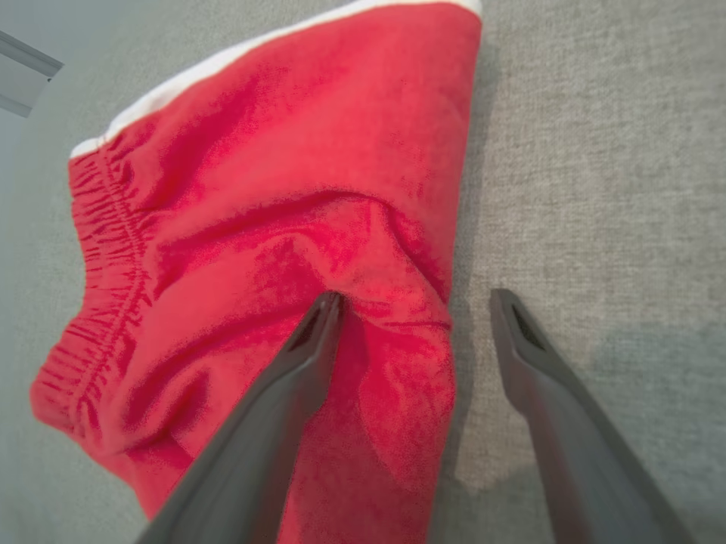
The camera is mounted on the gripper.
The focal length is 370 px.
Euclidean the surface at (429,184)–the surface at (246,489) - 76 mm
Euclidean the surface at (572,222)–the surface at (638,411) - 46 mm
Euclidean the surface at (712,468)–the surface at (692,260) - 43 mm
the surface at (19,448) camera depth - 275 mm
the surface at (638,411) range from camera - 75 mm
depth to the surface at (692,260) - 73 mm
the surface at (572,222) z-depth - 88 mm
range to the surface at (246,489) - 61 mm
